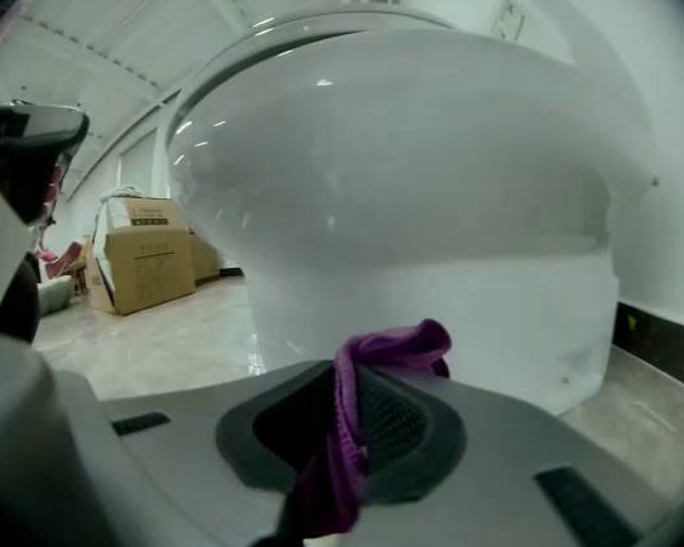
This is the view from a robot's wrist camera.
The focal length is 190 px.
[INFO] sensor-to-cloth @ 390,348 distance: 11 cm
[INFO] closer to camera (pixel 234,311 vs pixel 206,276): pixel 234,311
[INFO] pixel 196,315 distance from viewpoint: 73 cm
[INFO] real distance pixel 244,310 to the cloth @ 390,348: 83 cm
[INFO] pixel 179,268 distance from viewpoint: 107 cm
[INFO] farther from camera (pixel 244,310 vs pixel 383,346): pixel 244,310
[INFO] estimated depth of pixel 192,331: 57 cm
